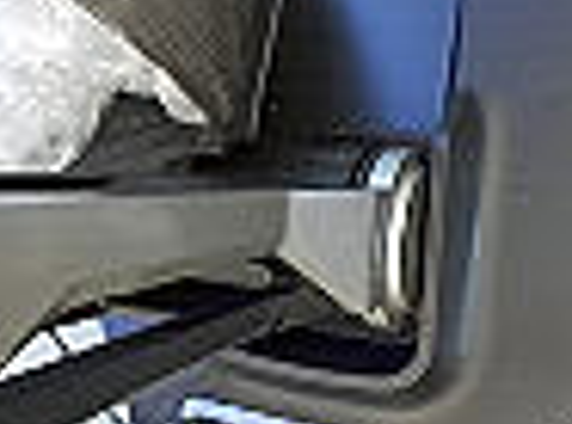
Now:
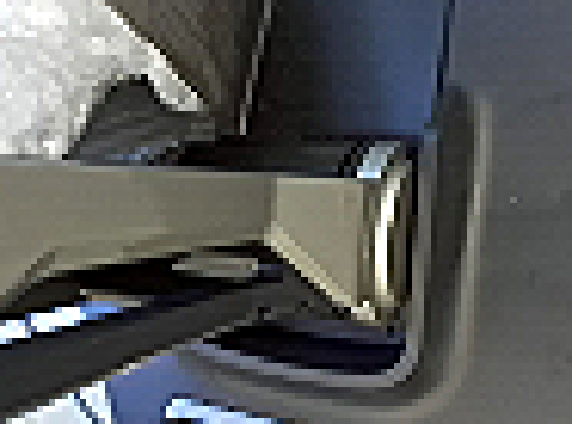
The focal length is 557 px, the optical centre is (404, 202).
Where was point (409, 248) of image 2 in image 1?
[421, 254]
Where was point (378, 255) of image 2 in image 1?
[390, 262]
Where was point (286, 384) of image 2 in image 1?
[298, 385]
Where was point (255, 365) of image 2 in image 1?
[265, 365]
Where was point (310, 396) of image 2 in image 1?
[324, 397]
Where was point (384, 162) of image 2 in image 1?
[396, 168]
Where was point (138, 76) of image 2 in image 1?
[144, 93]
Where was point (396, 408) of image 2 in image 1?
[410, 408]
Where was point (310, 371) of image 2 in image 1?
[323, 372]
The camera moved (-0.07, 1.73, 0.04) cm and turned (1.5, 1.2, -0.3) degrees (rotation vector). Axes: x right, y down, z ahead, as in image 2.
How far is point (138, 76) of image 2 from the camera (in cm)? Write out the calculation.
Same point in image 1: (144, 93)
Lens distortion: small
Without the rotation = (144, 93) rotated by (-1.5, -1.2, 0.3) degrees = (131, 106)
Parallax in y = 106 − 76 = 30 px
Pixels from centre = 106 − 202 = -96 px
Depth = (focal length × move down − pixels from centre × move ahead) ÷ parallax = (557 × 1.73 − (-96) × 0.04) ÷ 30 = (963.61 − (-3.84)) ÷ 30 = 967.45 ÷ 30 = 32.2 cm
